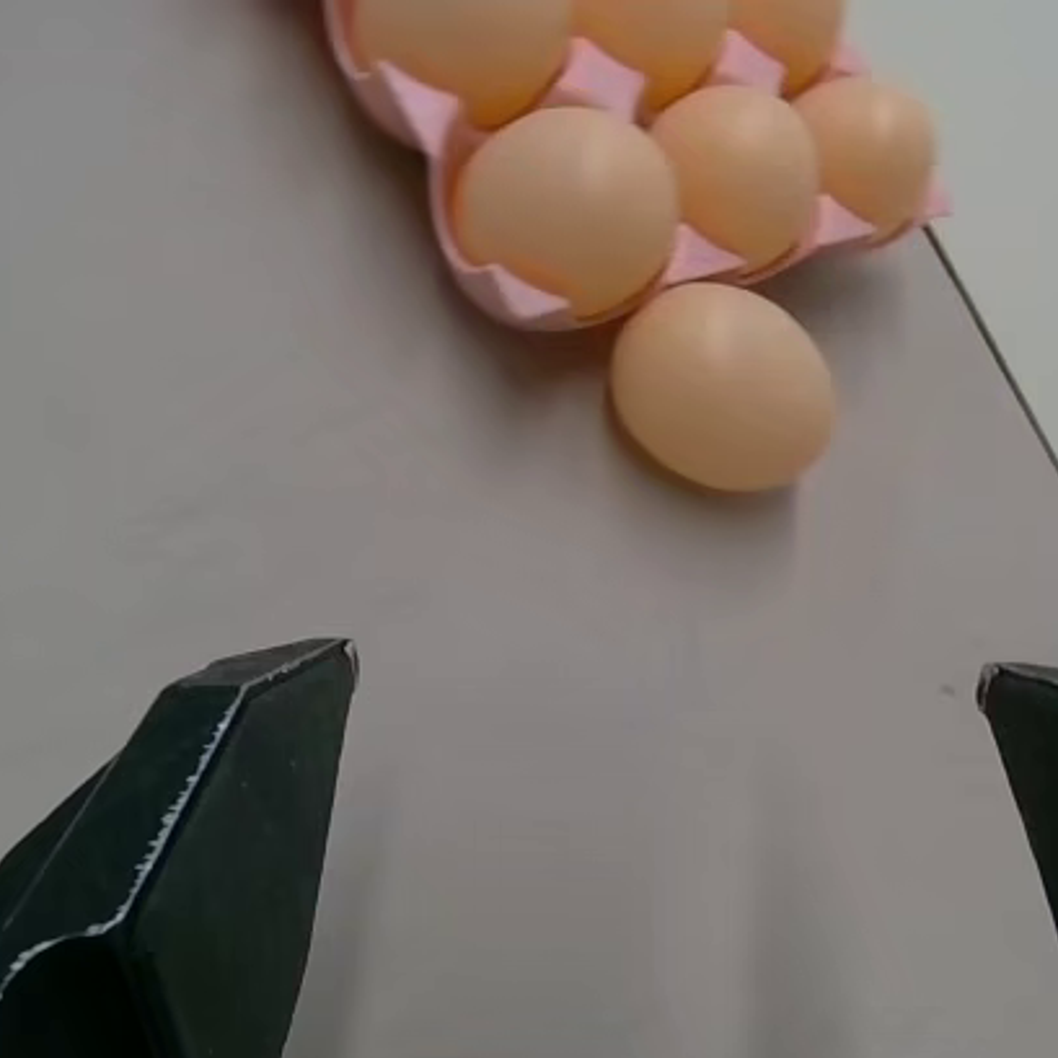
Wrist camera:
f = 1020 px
What's the grasp width for the egg at [723, 389]?
roughly 1.7 inches
If I'm looking through this camera, how far away is the egg at [723, 389]?
The camera is 7.7 inches from the egg at [723, 389].
